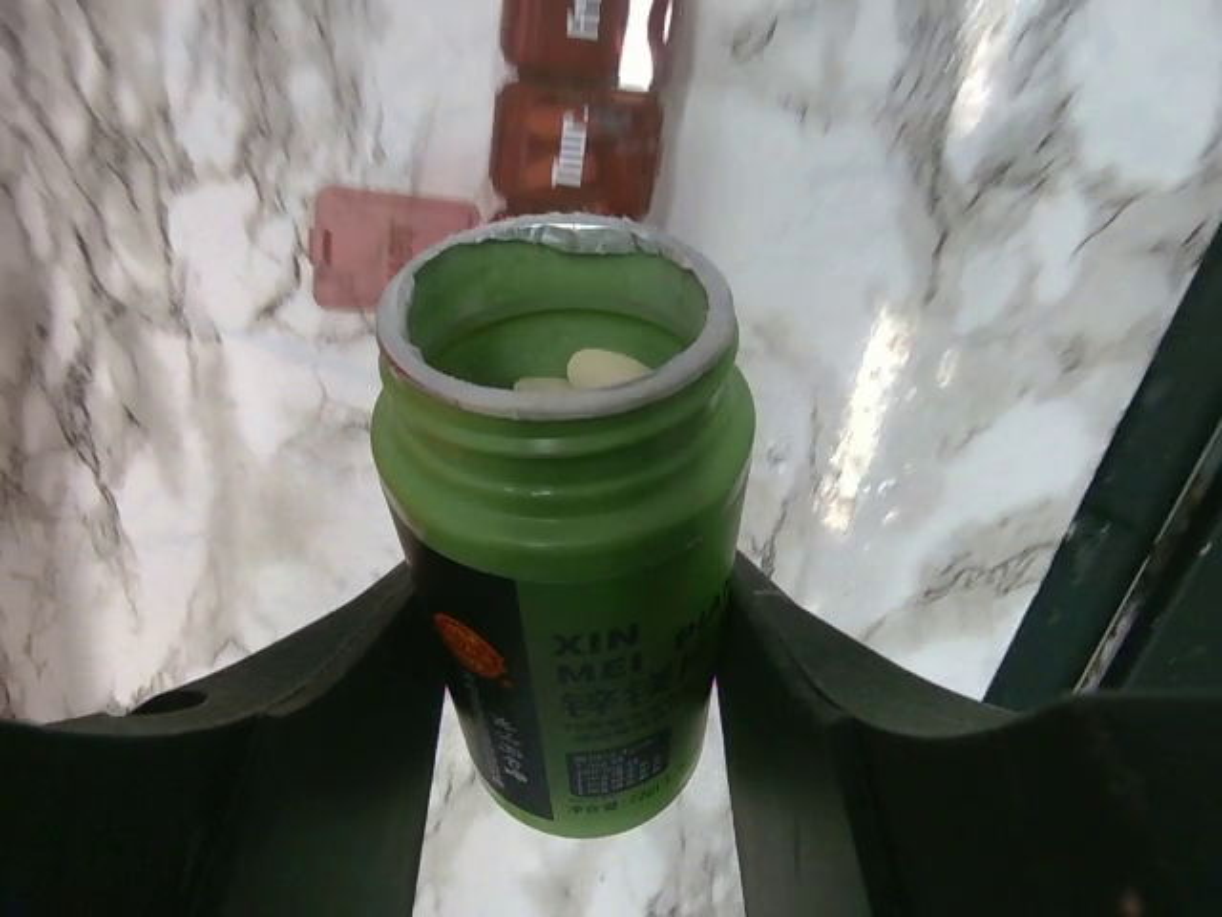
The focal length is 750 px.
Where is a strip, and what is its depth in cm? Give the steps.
Position in the image: (577, 98)
Edges: (496, 99), (662, 113)
Apparent span = √((662 - 496)² + (113 - 99)²) = 167 px
Real span ≈ 3.9 cm
Depth = focal length × real span / apparent span = 750 × 3.9 / 167 = 17.5 cm
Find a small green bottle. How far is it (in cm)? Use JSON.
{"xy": [558, 575], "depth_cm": 8.4}
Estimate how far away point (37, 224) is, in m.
0.221
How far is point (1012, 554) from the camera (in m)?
0.219
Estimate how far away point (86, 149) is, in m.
0.211
